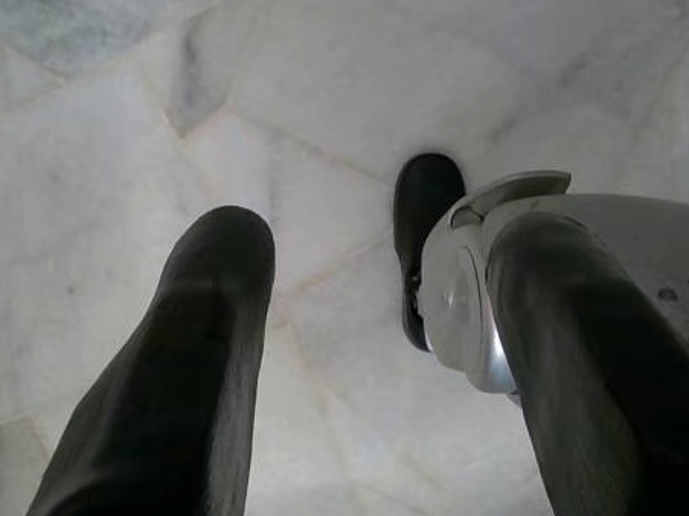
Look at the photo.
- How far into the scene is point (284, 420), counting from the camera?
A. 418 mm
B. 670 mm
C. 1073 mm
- B
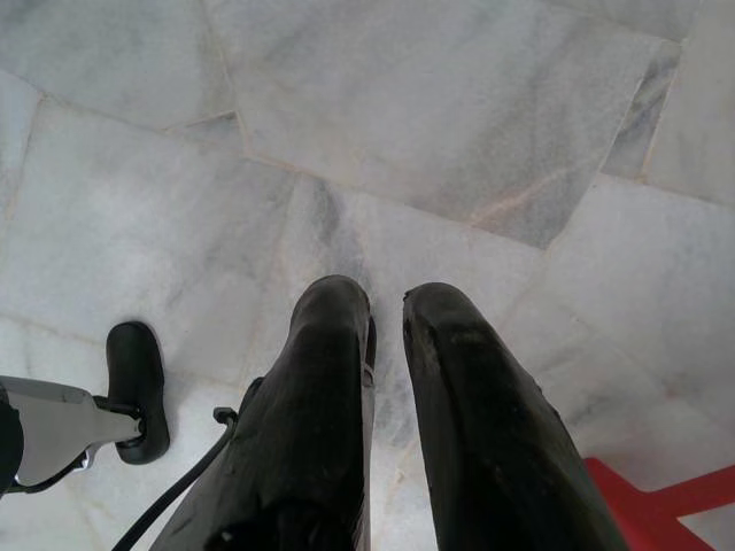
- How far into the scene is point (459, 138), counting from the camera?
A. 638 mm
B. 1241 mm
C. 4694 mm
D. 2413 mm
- A
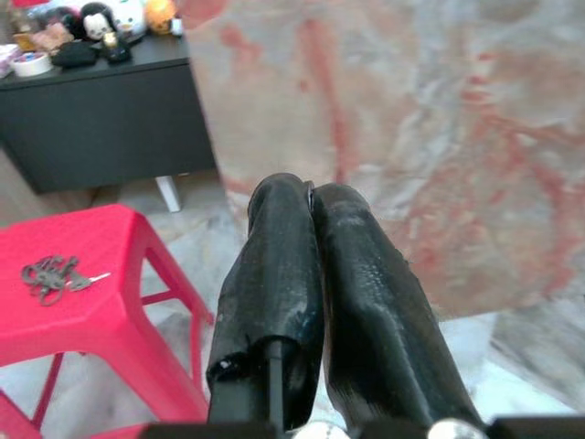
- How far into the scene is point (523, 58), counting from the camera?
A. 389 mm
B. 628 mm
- A
